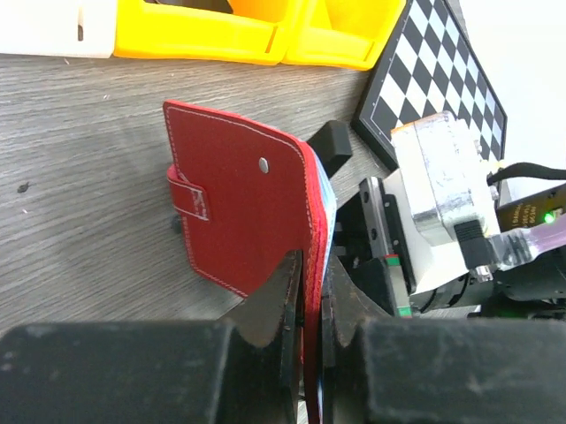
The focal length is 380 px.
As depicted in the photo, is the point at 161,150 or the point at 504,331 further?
the point at 161,150

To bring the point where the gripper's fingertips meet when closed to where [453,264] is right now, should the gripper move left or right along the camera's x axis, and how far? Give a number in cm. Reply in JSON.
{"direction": "right", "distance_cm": 6.0}

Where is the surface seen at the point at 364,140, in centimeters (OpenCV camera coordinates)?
(8.3, -7.2, 38.1)

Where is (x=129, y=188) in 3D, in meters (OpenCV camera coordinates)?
(-0.089, -0.014, 0.231)

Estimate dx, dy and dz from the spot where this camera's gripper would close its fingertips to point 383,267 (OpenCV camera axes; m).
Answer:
(0.035, 0.006, 0.017)

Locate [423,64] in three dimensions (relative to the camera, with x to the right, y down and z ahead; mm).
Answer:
(170, -178, 449)

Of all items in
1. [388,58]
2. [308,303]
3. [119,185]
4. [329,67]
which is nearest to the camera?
[308,303]

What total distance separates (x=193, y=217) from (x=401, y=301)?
11.5 centimetres

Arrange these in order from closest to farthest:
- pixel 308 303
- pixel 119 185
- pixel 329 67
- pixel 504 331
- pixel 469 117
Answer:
pixel 504 331 < pixel 308 303 < pixel 119 185 < pixel 329 67 < pixel 469 117

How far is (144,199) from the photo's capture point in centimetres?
23.6

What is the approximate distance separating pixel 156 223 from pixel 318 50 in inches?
7.10

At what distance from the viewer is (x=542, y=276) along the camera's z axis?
180mm

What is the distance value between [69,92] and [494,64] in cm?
66.0

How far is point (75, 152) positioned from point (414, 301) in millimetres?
199

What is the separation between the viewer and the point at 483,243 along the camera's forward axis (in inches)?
4.71

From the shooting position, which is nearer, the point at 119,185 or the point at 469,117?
the point at 119,185

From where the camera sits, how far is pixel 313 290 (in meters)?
0.099

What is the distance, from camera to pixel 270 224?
0.157 metres

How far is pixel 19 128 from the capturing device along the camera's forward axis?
0.201 meters

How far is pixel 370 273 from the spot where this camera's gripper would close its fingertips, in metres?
0.040

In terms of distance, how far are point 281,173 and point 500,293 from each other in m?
0.182

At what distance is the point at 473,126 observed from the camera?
0.528 meters

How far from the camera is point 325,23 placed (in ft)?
1.205

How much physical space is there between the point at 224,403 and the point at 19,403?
0.053ft

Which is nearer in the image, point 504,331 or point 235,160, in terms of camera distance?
point 504,331

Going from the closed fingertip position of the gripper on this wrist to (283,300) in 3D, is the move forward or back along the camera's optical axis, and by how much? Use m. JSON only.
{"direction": "back", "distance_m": 0.056}

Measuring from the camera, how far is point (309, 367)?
0.094 metres
